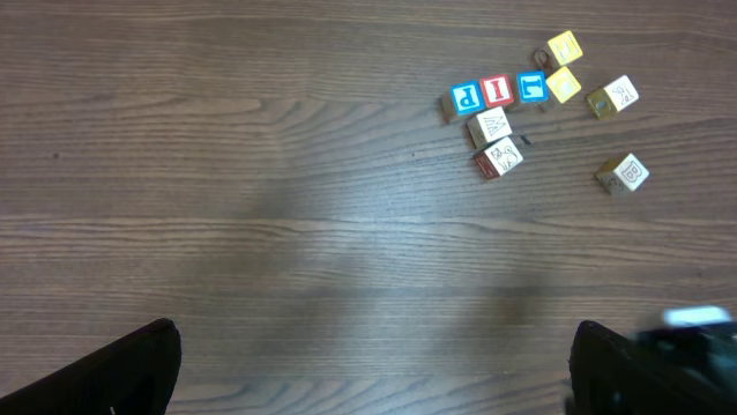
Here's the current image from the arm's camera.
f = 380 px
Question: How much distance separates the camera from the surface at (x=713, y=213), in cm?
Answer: Close to 42.8 cm.

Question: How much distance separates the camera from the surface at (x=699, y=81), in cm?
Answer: Close to 43.7 cm.

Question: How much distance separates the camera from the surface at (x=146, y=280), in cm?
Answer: Close to 36.2 cm.

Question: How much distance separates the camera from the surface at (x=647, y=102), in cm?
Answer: Close to 42.9 cm.

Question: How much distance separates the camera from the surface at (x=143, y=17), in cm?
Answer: Close to 38.1 cm.

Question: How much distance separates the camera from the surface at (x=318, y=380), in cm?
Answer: Close to 37.3 cm.

